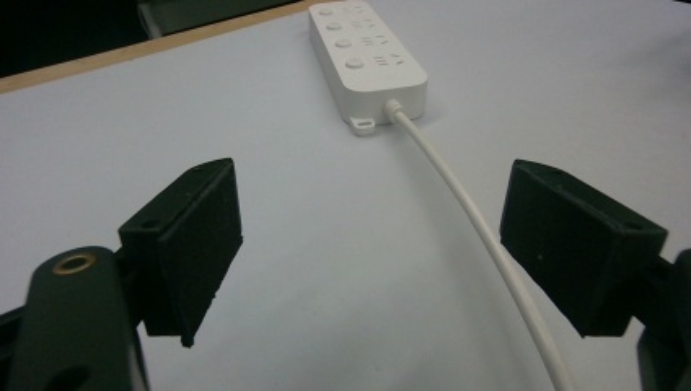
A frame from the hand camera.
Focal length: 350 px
Depth estimate for the spot at (598, 48), please. Measure in cm.
37.7
Depth estimate for the spot at (201, 214), please. Measure in cm.
8.2
Depth estimate for the spot at (370, 238), please. Measure in cm.
20.1
Depth estimate for the spot at (103, 263), please. Measure in cm.
6.7
